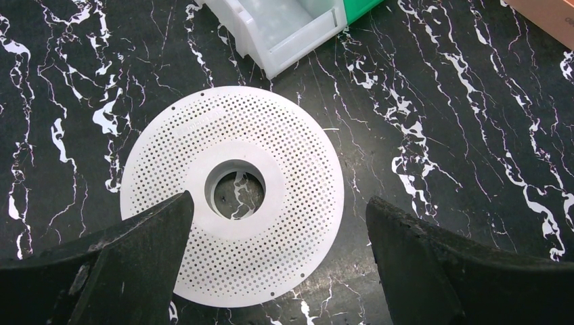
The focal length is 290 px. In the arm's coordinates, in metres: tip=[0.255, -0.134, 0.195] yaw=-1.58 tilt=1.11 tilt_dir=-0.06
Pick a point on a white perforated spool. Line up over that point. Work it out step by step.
White perforated spool: at (252, 255)
Going straight down, the gripper lands at: (266, 214)
Gap right in the picture ≈ -0.012 m
Gap up in the picture ≈ -0.036 m
Picture right, in the arm's axes = (cos(yaw), sin(yaw)) = (cos(-1.58), sin(-1.58)) = (-0.009, -1.000)
Picture up, in the arm's axes = (-sin(yaw), cos(yaw)) = (1.000, -0.009)
Move = gap right × picture right + gap up × picture up = -0.012 × (-0.009, -1.000) + (-0.036) × (1.000, -0.009) = (-0.036, 0.012) m
New position = tip + move = (0.255, -0.134) + (-0.036, 0.012) = (0.219, -0.122) m
Length of the move = √((-0.036)² + 0.012²) = 0.038 m
Lined up to begin with (within 0.02 m)? 0.038 ≥ 0.02, so no
